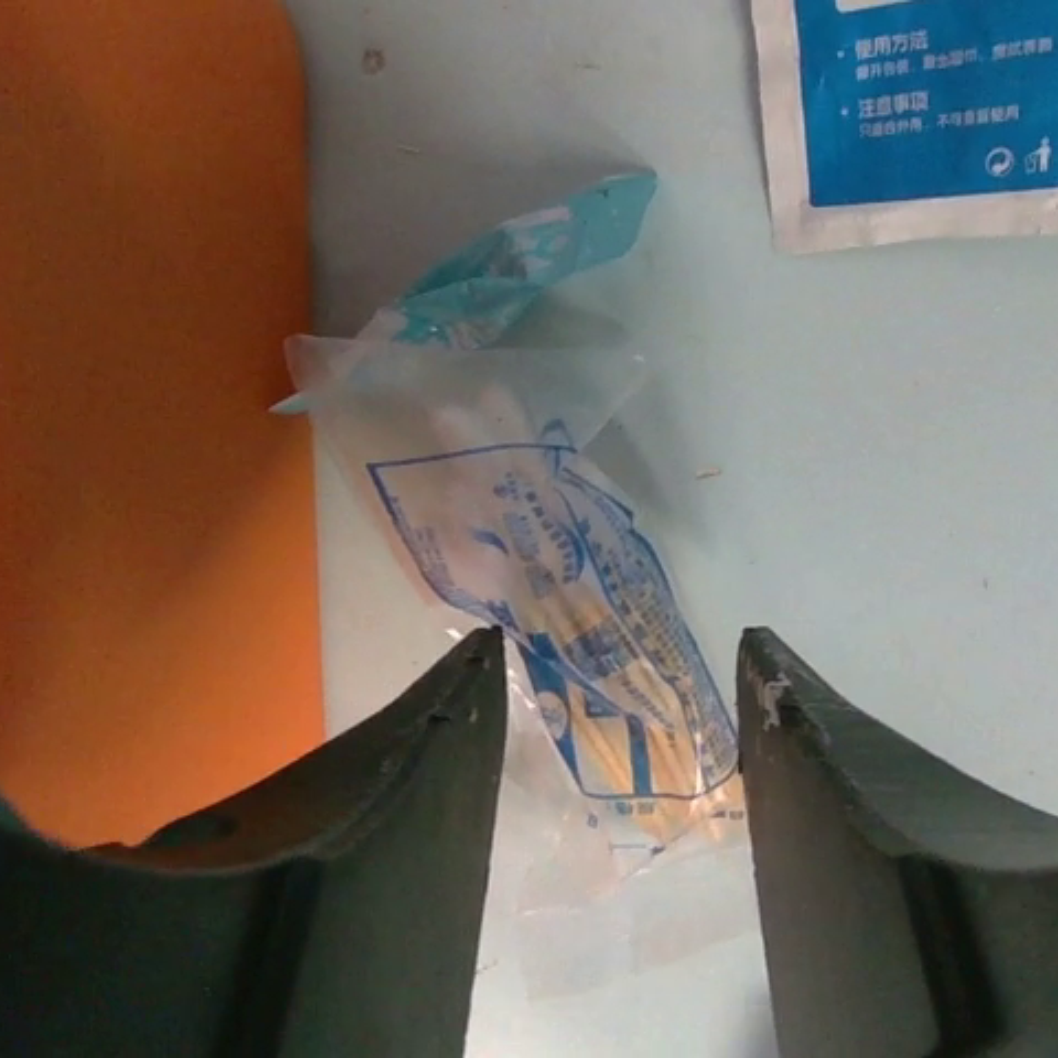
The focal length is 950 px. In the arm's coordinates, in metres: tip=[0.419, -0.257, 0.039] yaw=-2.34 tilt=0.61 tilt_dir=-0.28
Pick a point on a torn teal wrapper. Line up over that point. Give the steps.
Torn teal wrapper: pixel (536, 232)
Where the gripper would land: (635, 627)
Offset right in the picture ≈ -0.017 m
Offset up in the picture ≈ 0.062 m
Picture right, in the arm's axes = (cos(yaw), sin(yaw)) = (cos(-2.34), sin(-2.34)) = (-0.696, -0.718)
Picture up, in the arm's axes = (-sin(yaw), cos(yaw)) = (0.718, -0.696)
Move = offset right · picture right + offset up · picture up = -0.017 · (-0.696, -0.718) + 0.062 · (0.718, -0.696) = (0.056, -0.031) m
Target = tip + move = (0.419, -0.257) + (0.056, -0.031) = (0.475, -0.288) m
Distance to move = √(0.056² + (-0.031)²) = 0.064 m
Lined up before moving (within 0.02 m)? 0.064 ≥ 0.02, so no
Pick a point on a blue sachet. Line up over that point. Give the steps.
Blue sachet: pixel (946, 113)
Where the gripper would land: (635, 627)
Offset right in the picture ≈ 0.042 m
Offset up in the picture ≈ 0.078 m
Picture right, in the arm's axes = (cos(yaw), sin(yaw)) = (cos(-2.34), sin(-2.34)) = (-0.696, -0.718)
Picture up, in the arm's axes = (-sin(yaw), cos(yaw)) = (0.718, -0.696)
Move = offset right · picture right + offset up · picture up = 0.042 · (-0.696, -0.718) + 0.078 · (0.718, -0.696) = (0.027, -0.084) m
Target = tip + move = (0.419, -0.257) + (0.027, -0.084) = (0.446, -0.341) m
Distance to move = √(0.027² + (-0.084)²) = 0.088 m
Lined up before moving (within 0.02 m)? 0.088 ≥ 0.02, so no
